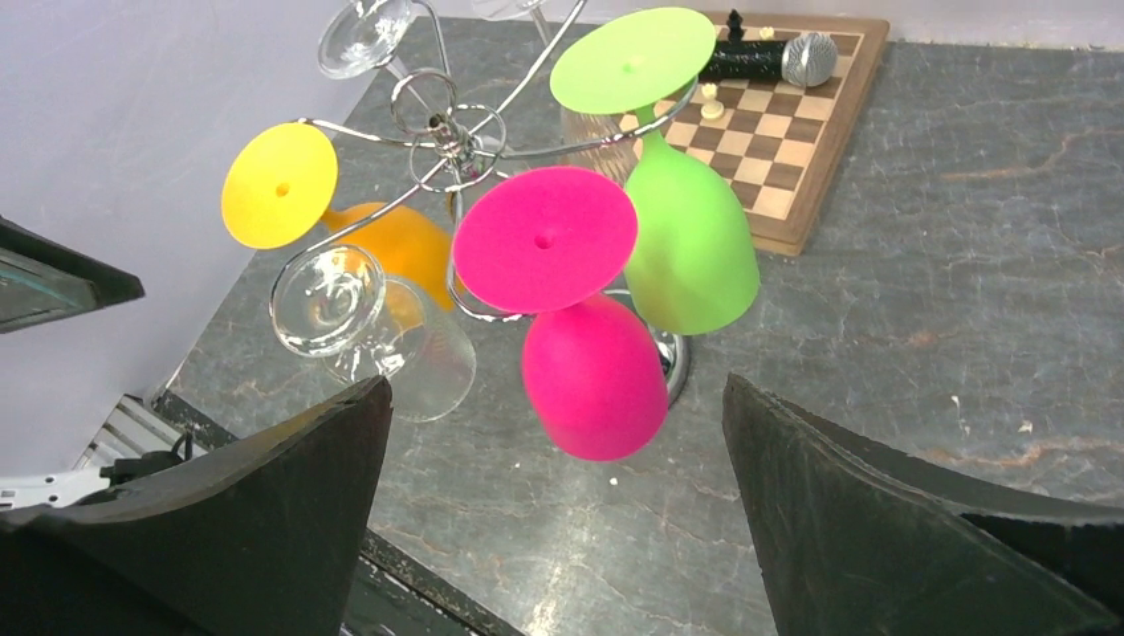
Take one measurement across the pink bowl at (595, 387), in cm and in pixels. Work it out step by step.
Real span ≈ 7.3 cm
Edges: (532, 404), (659, 358)
Span in pixels = √((659 - 532)² + (404 - 358)²) = 135 px
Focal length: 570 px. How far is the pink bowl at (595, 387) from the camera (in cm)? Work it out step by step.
Depth = focal length · real span / span in pixels = 570 · 7.3 / 135 = 30.8 cm
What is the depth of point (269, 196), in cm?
31.8
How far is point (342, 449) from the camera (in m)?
0.116
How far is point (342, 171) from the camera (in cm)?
85.0
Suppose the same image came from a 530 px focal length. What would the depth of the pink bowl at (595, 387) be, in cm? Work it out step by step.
Depth = focal length · real span / span in pixels = 530 · 7.3 / 135 = 28.7 cm
